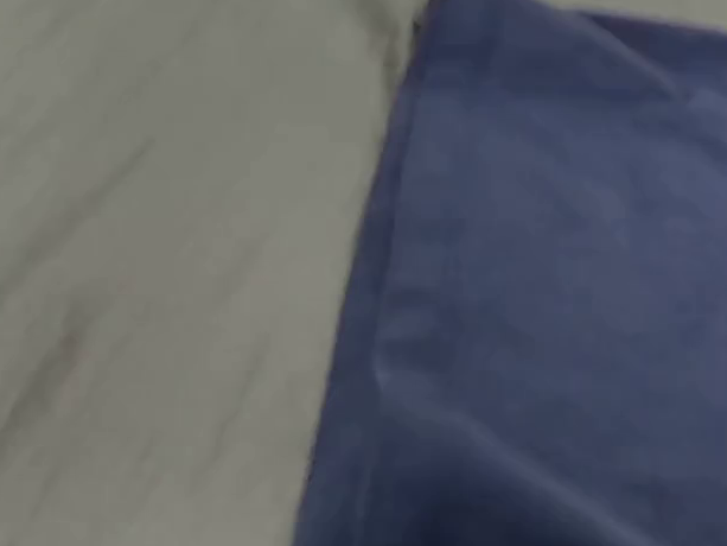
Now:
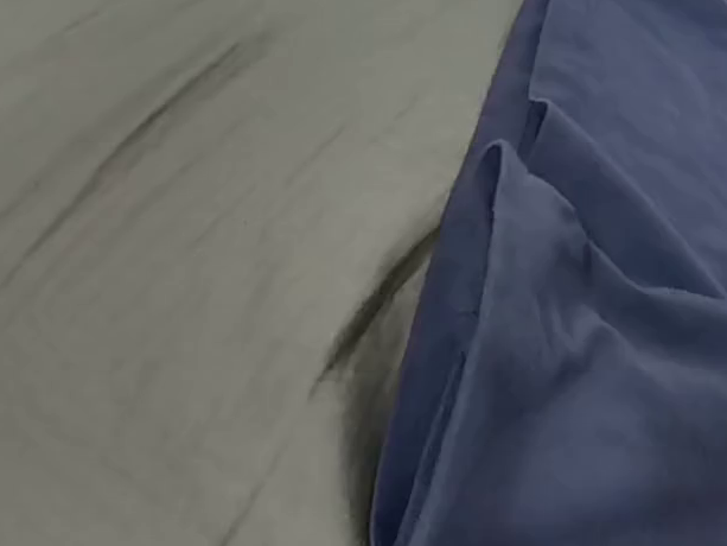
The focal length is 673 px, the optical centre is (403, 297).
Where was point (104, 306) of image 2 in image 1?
out of view
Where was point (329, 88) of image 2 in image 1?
[151, 389]
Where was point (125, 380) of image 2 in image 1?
out of view
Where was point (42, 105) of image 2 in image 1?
out of view
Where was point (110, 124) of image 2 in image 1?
out of view
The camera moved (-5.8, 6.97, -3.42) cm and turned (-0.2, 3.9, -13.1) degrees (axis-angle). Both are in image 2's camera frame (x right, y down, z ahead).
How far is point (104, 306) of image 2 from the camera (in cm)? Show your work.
Same point in image 1: out of view, so can't triangulate
Depth ≈ 14.3 cm
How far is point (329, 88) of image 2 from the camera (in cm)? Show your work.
Same point in image 1: (151, 389)
Lens distortion: too large to triangulate
Depth ≈ 19.6 cm
